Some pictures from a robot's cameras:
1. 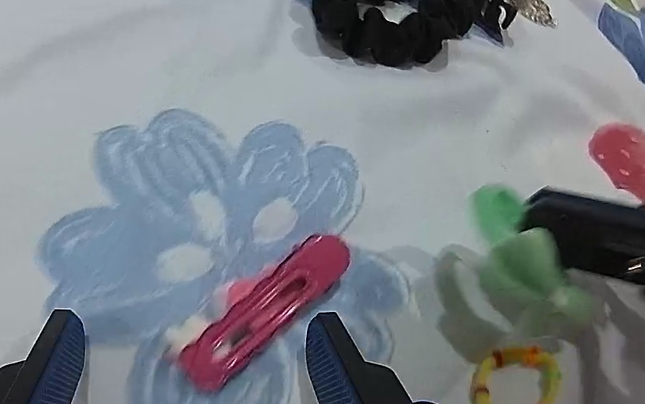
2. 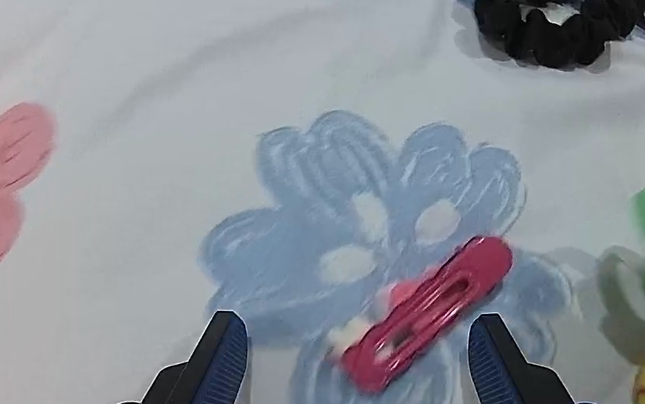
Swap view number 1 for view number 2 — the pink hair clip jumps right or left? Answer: right
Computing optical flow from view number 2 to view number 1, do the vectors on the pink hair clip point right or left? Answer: left
